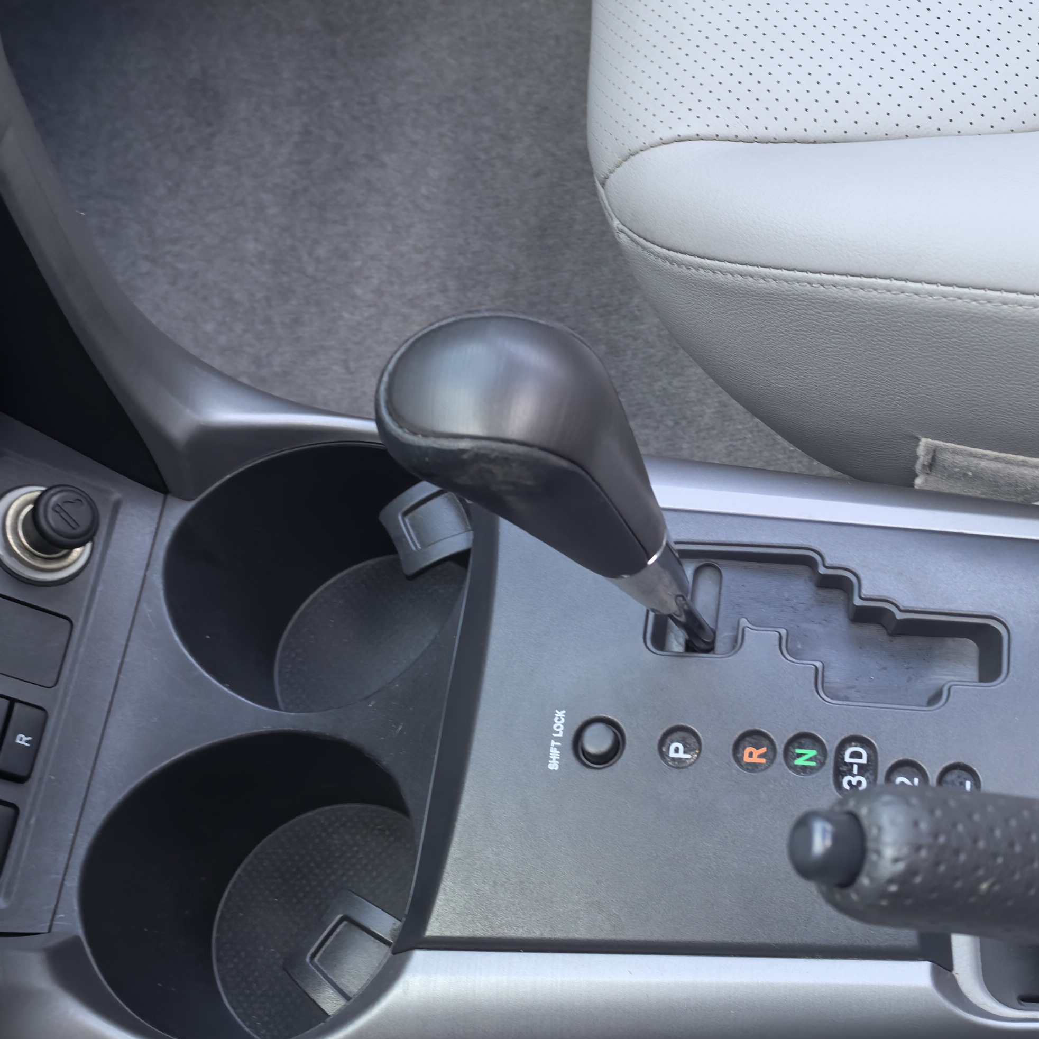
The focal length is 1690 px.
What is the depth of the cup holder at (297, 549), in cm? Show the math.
Edge pixels: (384, 450), (201, 666)
True span ≈ 9.2 cm
Span in the image = √((384 − 201)² + (666 − 450)²) = 283 px
Distance from the camera = focal length × true span / span in the image = 1690 × 9.2 / 283 = 54.9 cm
